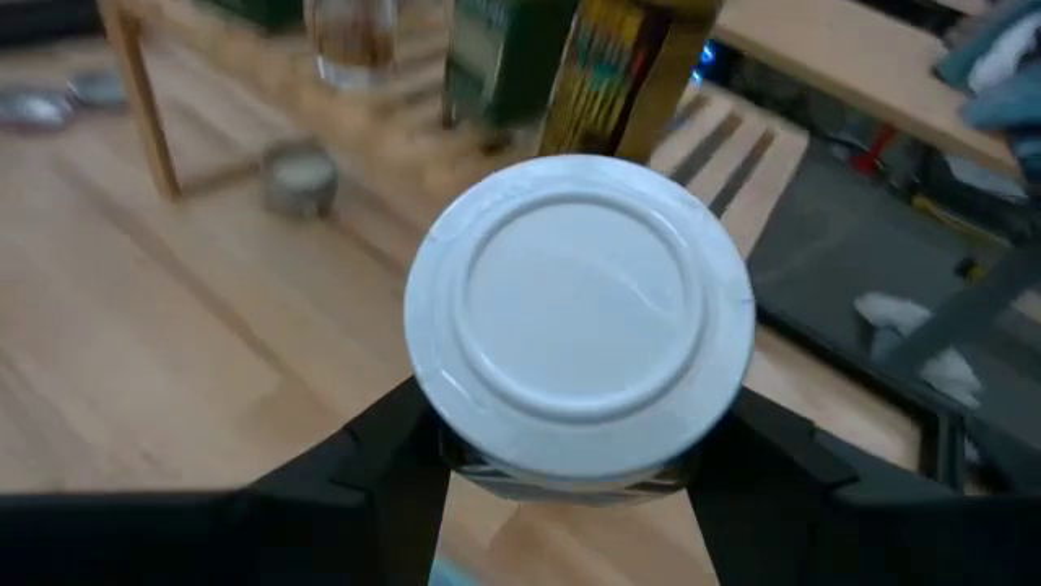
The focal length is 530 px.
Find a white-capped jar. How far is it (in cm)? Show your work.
Position in the image: (579, 303)
Edges: (405, 329), (753, 329)
Apparent size = 753 - 405 = 348 px
Actual size ≈ 5.0 cm
Depth = focal length × actual size / apparent size = 530 × 5.0 / 348 = 7.6 cm
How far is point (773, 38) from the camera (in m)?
1.029
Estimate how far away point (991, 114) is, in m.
0.889
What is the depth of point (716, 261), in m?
0.079
